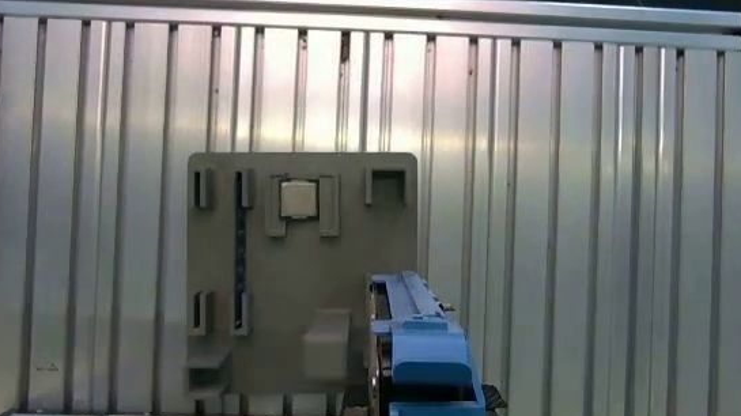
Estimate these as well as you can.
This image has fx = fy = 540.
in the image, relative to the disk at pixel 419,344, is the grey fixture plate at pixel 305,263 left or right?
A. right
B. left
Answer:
B
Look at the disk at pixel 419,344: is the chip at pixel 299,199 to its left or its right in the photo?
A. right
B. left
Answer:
B
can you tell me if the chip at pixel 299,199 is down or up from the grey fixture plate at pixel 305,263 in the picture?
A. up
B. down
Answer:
A
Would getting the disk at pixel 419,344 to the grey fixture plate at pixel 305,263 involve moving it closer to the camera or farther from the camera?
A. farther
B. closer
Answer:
A
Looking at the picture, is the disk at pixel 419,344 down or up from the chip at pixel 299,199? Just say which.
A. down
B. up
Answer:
A
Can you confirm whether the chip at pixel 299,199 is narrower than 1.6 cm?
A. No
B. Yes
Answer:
A
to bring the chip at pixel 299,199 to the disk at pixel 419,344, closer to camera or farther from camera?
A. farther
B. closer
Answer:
B
